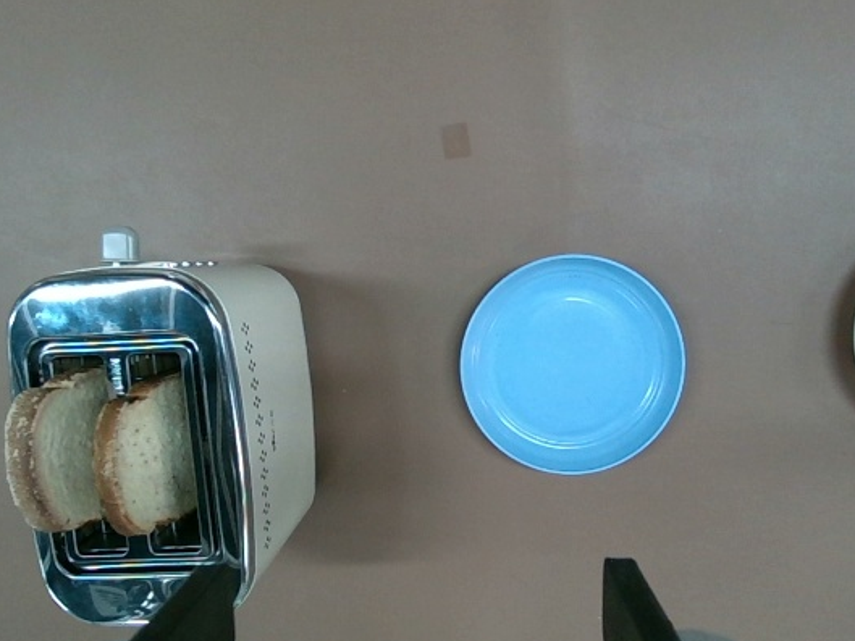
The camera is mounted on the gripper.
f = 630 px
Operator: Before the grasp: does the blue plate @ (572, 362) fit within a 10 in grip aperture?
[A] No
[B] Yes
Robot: B
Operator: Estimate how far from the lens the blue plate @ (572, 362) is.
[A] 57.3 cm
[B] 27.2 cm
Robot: A
